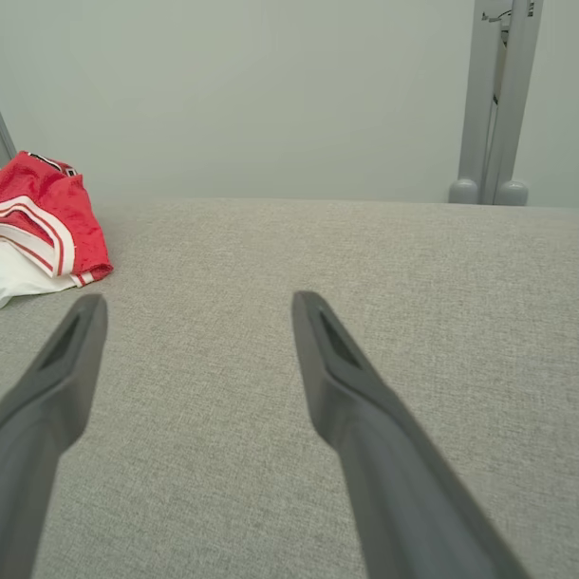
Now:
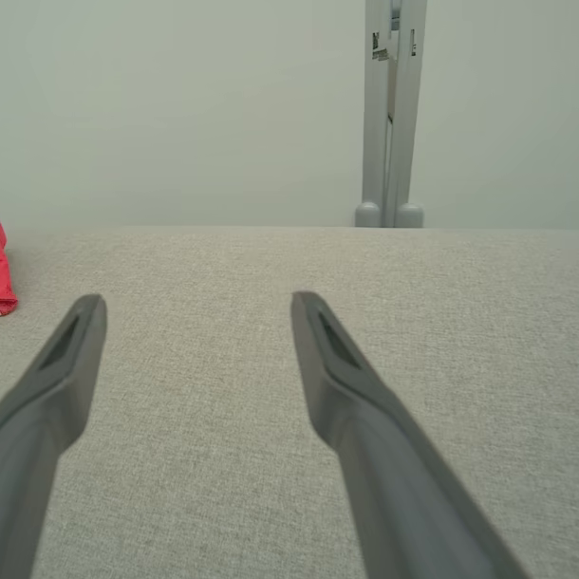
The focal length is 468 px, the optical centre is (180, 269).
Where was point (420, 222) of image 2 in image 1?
[523, 201]
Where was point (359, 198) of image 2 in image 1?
[455, 175]
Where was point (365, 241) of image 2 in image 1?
[479, 219]
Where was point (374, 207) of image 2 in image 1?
[472, 185]
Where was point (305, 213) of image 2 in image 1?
[392, 190]
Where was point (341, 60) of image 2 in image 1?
[445, 22]
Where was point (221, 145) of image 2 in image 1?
[304, 116]
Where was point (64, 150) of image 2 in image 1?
[139, 122]
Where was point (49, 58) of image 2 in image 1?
[129, 26]
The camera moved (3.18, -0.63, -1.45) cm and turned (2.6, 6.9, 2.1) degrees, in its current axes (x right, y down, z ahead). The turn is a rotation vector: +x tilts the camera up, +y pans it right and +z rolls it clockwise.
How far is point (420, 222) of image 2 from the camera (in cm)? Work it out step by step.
In image 1: (523, 201)
Lens distortion: too large to triangulate
Depth ≈ 77.6 cm
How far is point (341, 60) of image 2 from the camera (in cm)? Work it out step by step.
In image 1: (445, 22)
Lens distortion: too large to triangulate
Depth ≈ 69.7 cm
